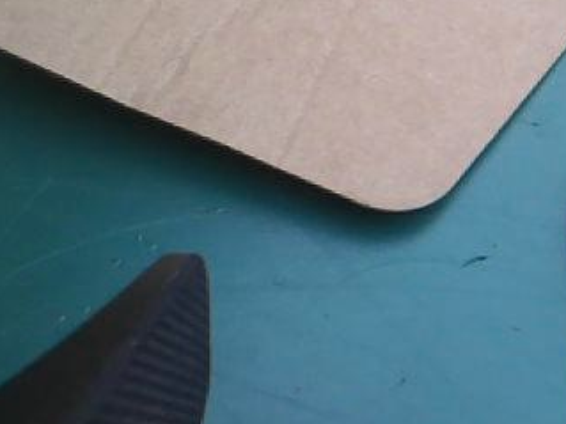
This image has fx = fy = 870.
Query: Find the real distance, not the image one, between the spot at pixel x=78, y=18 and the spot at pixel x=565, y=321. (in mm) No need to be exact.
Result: 130 millimetres
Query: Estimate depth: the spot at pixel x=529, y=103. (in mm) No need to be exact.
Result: 213 millimetres
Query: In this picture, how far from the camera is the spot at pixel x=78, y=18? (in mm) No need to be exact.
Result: 209 millimetres
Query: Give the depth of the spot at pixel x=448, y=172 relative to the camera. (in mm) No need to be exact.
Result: 200 millimetres
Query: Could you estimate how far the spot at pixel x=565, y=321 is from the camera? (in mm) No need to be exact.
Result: 190 millimetres
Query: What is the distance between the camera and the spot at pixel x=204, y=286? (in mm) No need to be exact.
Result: 121 millimetres
